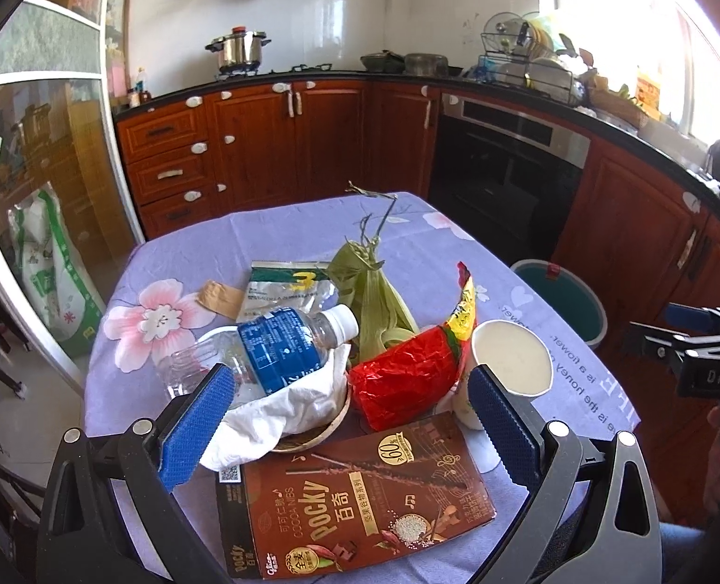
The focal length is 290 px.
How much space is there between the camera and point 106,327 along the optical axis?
26.4 centimetres

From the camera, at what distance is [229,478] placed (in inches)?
6.37

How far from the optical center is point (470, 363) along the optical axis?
19.4 cm

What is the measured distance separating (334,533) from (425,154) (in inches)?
47.41

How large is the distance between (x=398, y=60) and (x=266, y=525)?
161.8 centimetres

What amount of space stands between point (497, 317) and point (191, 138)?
132.8 centimetres

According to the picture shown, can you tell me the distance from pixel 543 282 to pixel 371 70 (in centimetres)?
159.6

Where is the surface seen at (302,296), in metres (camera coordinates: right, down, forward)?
(-0.065, 0.005, 0.319)

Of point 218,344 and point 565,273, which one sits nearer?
point 218,344

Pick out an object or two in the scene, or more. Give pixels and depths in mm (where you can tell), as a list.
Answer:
- white paper cup [511,364]: 201 mm
- glass sliding door [45,181]
- plastic water bottle [273,354]
- brown Pocky box [354,499]: 160 mm
- crumpled tissue [283,410]: 182 mm
- silver-green wrapper [287,289]: 333 mm

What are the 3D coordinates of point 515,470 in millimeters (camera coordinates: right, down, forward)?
(47, 53, 65)

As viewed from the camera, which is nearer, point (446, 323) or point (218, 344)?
point (218, 344)

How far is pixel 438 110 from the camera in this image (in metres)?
0.90

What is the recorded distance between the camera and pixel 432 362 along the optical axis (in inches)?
8.18

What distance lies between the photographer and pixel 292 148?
124.6cm

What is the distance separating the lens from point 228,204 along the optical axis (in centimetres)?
126.9

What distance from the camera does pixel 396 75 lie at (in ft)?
3.27

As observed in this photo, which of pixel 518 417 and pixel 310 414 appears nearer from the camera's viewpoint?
pixel 518 417
